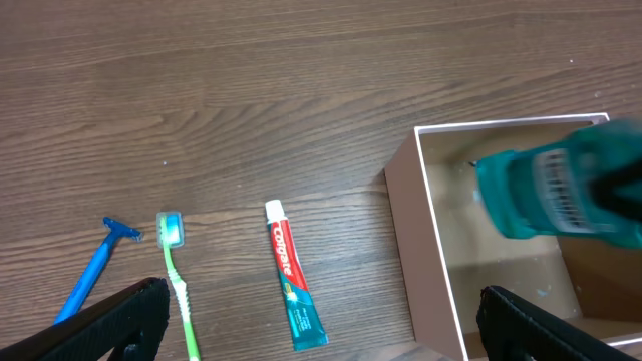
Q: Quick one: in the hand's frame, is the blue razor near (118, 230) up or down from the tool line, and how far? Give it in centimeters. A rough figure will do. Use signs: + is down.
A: 11
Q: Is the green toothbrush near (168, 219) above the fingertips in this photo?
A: yes
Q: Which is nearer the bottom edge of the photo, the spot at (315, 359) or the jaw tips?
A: the spot at (315, 359)
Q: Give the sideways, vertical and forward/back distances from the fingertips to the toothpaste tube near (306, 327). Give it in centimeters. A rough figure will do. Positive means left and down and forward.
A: (1, 18, 14)
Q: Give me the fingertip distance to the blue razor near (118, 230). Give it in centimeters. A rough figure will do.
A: 30
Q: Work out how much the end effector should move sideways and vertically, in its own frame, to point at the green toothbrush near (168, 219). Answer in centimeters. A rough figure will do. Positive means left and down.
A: (15, 10)
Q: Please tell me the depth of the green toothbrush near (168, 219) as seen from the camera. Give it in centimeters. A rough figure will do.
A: 33
